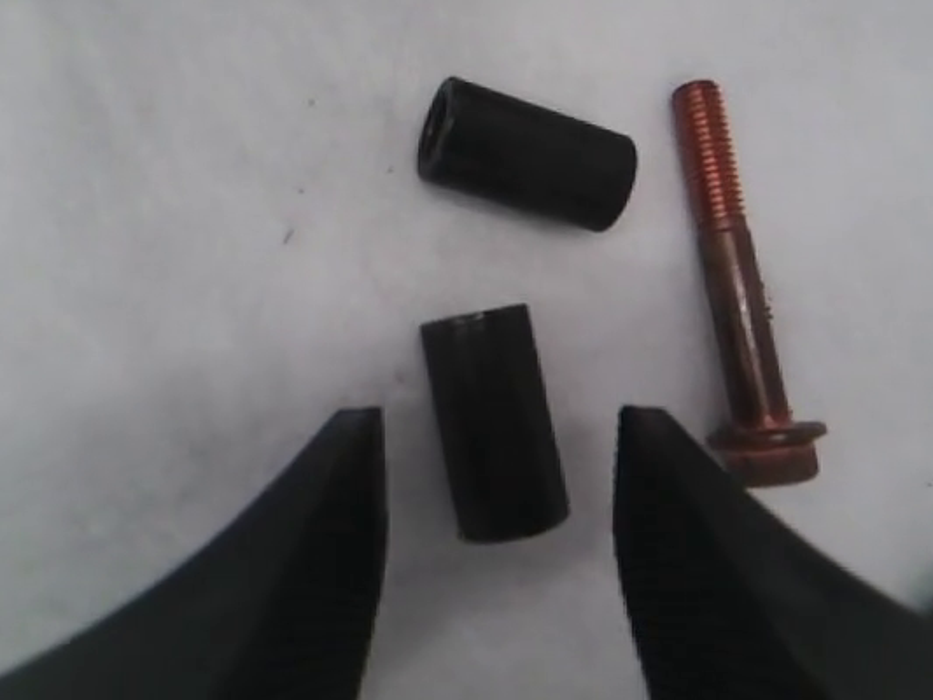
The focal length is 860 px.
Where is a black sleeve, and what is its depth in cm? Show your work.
Location: (491, 420)
Endpoints: (472, 314), (517, 539)
Size in pixels = sqrt((517 - 472)^2 + (539 - 314)^2) = 229 px
Actual size ≈ 3.3 cm
Distance = focal length * actual size / size in pixels = 860 * 3.3 / 229 = 12.4 cm
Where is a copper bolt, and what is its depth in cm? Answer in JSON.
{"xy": [746, 298], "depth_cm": 14.9}
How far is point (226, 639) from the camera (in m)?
0.066
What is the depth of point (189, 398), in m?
0.124
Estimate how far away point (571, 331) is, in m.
0.146
